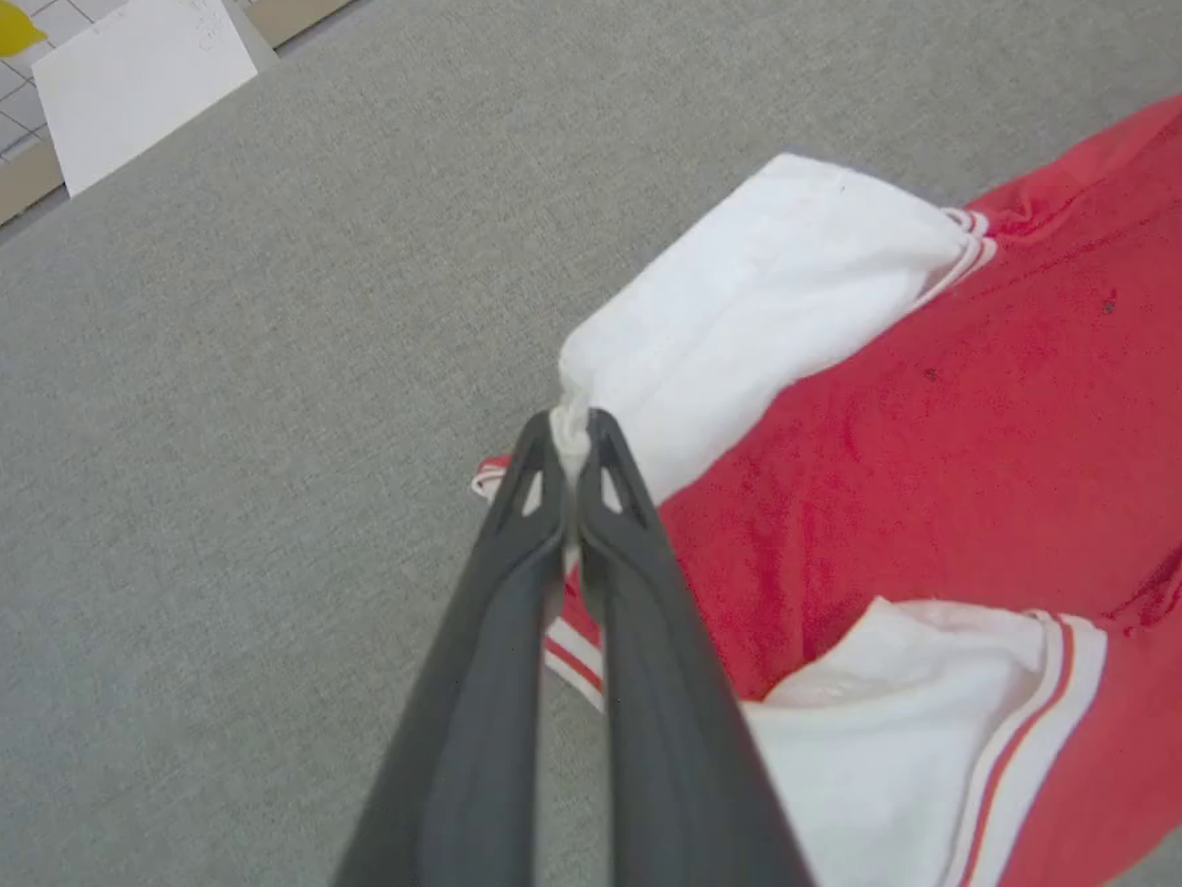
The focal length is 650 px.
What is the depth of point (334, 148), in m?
0.30
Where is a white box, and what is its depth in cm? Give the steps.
Position in the image: (126, 81)
Edges: (51, 131), (238, 8)
Size in the image = √((238 - 51)² + (131 - 8)²) = 224 px
Real size ≈ 23.5 cm
Depth = focal length × real size / size in the image = 650 × 23.5 / 224 = 68.2 cm
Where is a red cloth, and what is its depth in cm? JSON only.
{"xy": [1099, 446], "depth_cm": 20.5}
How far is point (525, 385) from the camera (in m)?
0.24
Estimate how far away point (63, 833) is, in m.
0.24
